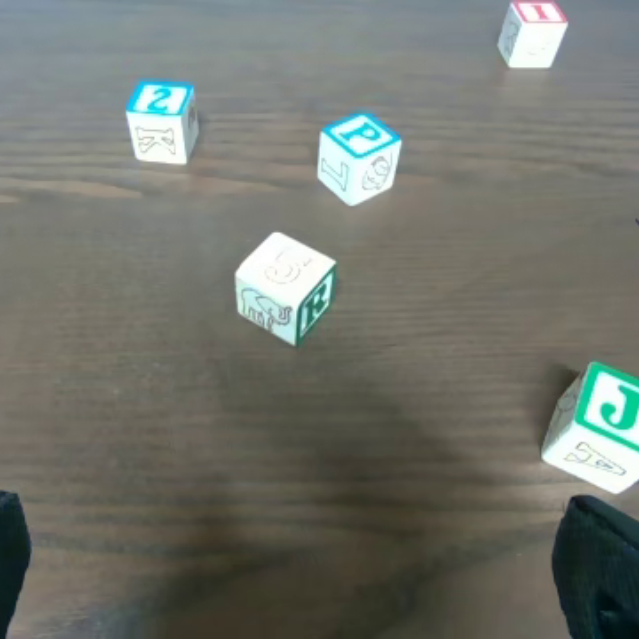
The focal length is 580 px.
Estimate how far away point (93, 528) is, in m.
0.198
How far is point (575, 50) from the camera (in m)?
0.396
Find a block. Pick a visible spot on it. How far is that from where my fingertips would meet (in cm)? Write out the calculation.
Where the fingertips would meet: at (280, 524), depth ~ 9.5 cm
Block: at (611, 423), depth ~ 19.3 cm
Forward = object depth - fingertip depth = 19.3 - 9.5 = 9.8 cm
Right of the fingertips ~ 11.1 cm
Down from the fingertips ~ 0.1 cm
Straight-line distance = sqrt(forward**2 + right**2 + down**2) = sqrt(9.8**2 + 11.1**2 + 0.1**2) = 14.8 cm
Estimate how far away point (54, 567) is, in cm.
19.1
